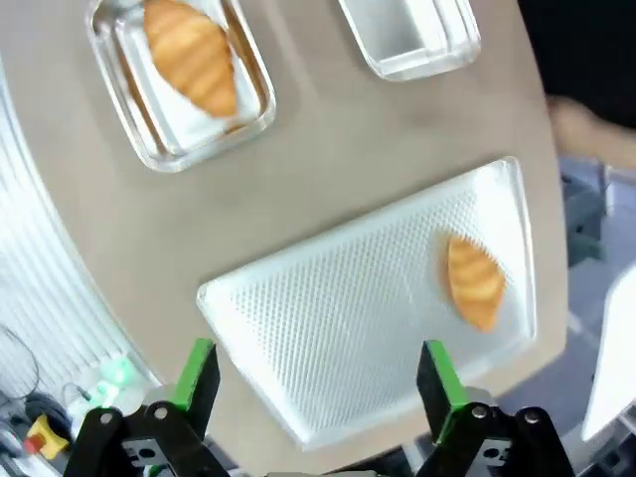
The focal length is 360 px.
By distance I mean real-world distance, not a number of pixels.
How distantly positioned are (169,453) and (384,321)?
1.263 feet

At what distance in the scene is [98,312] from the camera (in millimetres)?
513

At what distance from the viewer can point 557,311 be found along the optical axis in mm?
496

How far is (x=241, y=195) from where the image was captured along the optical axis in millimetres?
359

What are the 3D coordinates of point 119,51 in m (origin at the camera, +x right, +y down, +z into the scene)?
(-0.195, -0.191, 0.278)

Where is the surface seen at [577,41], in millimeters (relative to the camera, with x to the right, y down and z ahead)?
(336, -267, 324)

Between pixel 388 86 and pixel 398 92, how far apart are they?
0.53 inches

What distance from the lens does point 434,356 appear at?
117mm

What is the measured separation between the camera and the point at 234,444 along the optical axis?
1.561 feet

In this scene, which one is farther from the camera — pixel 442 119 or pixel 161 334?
pixel 161 334

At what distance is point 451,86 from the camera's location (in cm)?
35.2

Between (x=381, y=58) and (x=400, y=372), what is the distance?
39.4 centimetres

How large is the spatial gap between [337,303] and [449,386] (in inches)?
12.46

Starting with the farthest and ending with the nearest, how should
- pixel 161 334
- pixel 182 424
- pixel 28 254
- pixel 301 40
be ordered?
pixel 28 254 → pixel 161 334 → pixel 301 40 → pixel 182 424

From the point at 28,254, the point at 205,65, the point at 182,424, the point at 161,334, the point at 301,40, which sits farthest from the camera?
the point at 28,254

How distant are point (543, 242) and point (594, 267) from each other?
1698 millimetres

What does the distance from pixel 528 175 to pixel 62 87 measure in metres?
0.556

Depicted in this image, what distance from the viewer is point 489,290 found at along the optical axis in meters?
0.389

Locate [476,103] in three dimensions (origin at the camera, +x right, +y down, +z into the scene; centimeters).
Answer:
(17.9, -16.2, 36.2)

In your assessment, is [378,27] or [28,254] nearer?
[378,27]

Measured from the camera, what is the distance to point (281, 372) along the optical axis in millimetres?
439

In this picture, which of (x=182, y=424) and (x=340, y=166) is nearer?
(x=182, y=424)

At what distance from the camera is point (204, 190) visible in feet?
1.151
